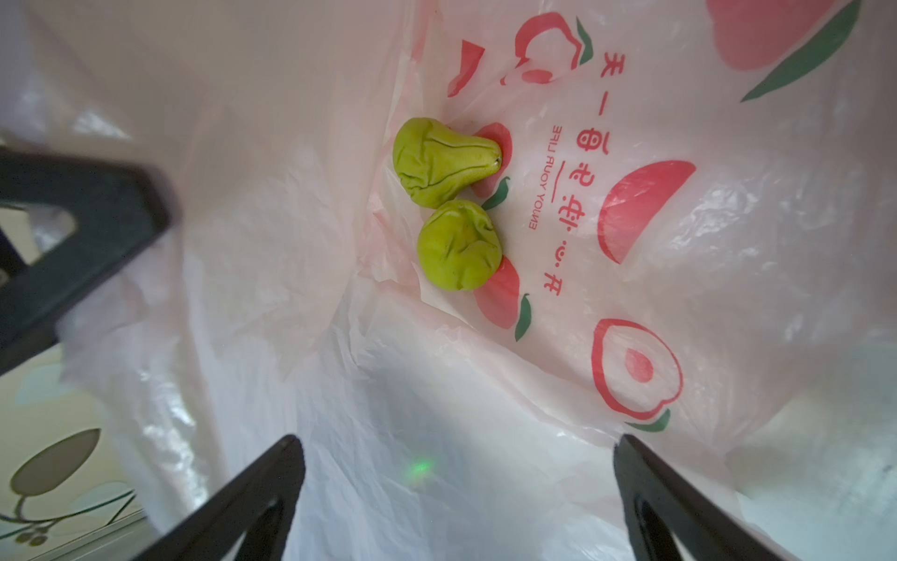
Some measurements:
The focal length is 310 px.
Query: I want to touch the green pear near (440,160). How should I move, in my own frame?
Result: Left by 0.010 meters / up by 0.056 meters / forward by 0.179 meters
Query: how far left-right is the plastic bag near (637,355) relative to the hand
Result: Right by 0.107 meters
Query: Along the viewing direction, how far away is the plastic bag near (637,355)?
Result: 0.184 meters
